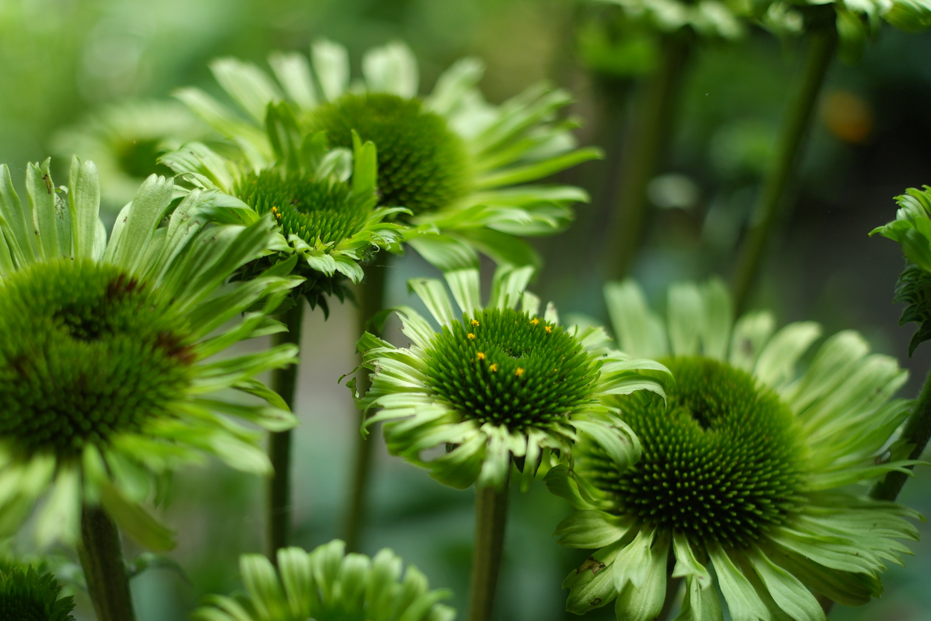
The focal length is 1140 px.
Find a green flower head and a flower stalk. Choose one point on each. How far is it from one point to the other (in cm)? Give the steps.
Green flower head: at (422, 144), depth ≈ 25.4 cm
Flower stalk: at (785, 159), depth ≈ 27.5 cm
Difference across the image ≈ 8.7 cm
Depth difference = 27.5 − 25.4 = 2.1 cm
Total distance = √(difference across the image² + depth difference²) = √(8.7² + 2.1²) = 8.9 cm
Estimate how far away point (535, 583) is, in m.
0.35
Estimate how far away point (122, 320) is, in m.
0.20
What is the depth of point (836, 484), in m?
0.23
